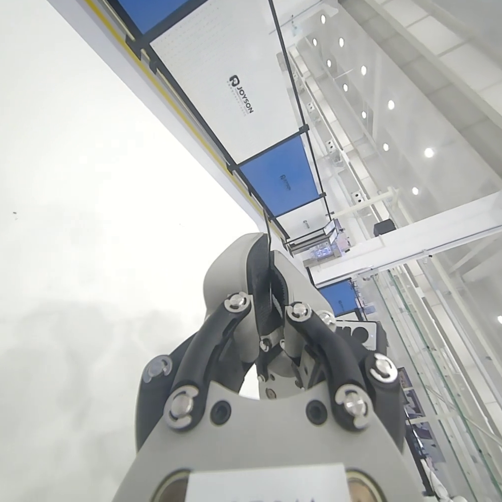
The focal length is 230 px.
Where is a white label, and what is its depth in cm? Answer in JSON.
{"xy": [309, 482], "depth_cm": 5.0}
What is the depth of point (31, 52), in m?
0.220
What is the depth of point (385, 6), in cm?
378.9
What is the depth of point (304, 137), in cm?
249.2
